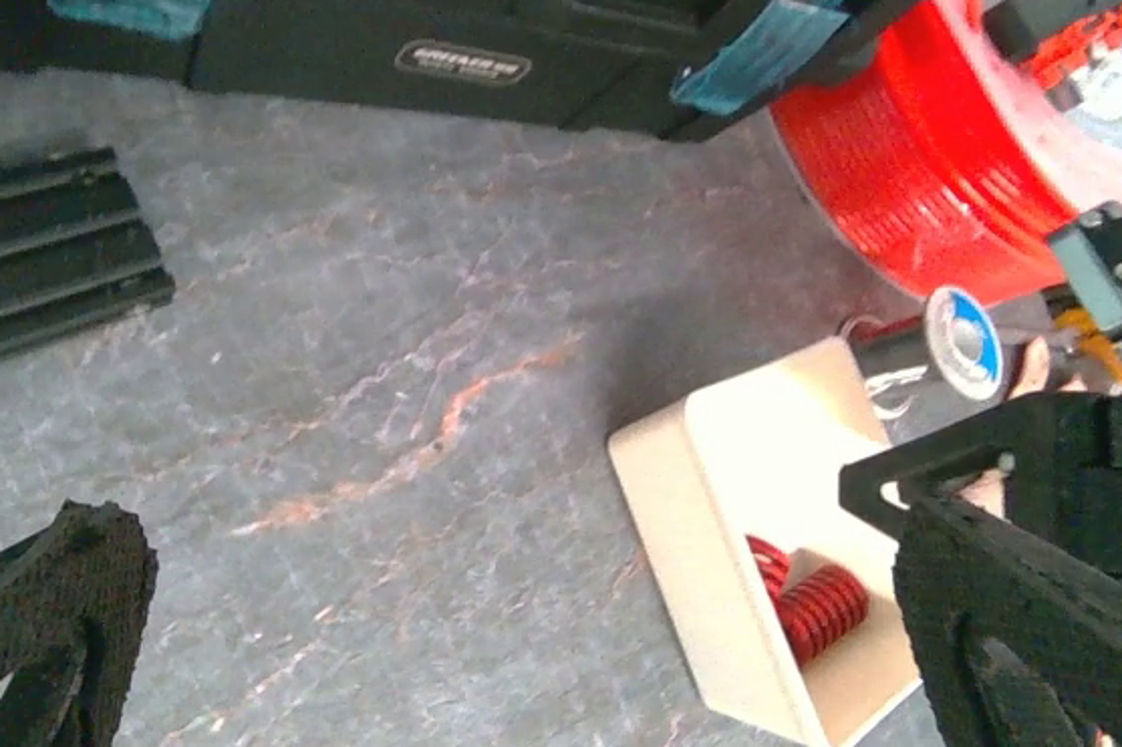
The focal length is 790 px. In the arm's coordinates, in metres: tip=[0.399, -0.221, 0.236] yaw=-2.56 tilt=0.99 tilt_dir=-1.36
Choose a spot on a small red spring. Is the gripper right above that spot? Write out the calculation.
Small red spring: at (822, 607)
Going straight down, the gripper lands at: (238, 644)
Gap right in the picture: about 0.257 m
Gap up in the picture: about 0.019 m
Picture right, in the arm's axes = (cos(yaw), sin(yaw)) = (cos(-2.56), sin(-2.56)) = (-0.836, -0.549)
Picture up, in the arm's axes = (-sin(yaw), cos(yaw)) = (0.549, -0.836)
Move = gap right * picture right + gap up * picture up = 0.257 * (-0.836, -0.549) + 0.019 * (0.549, -0.836) = (-0.204, -0.157) m
New position = tip + move = (0.399, -0.221) + (-0.204, -0.157) = (0.195, -0.378) m
Distance to move = sqrt((-0.204)^2 + (-0.157)^2) = 0.257 m
Lined up (within 0.02 m)? 0.257 >= 0.02, so no
